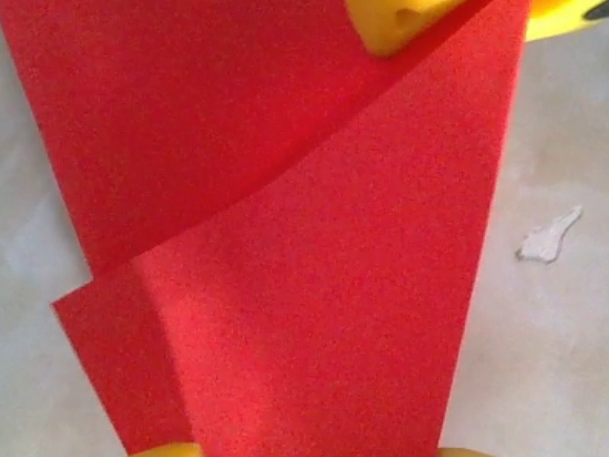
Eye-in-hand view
closest between the sheet at (292, 269) and the surface at (545, 46)	The sheet at (292, 269).
straight-line distance the sheet at (292, 269) to the small white fleck at (551, 236)	6 cm.
the surface at (502, 313) camera range	12 cm.
measured depth of the small white fleck at (551, 236)	12 cm.
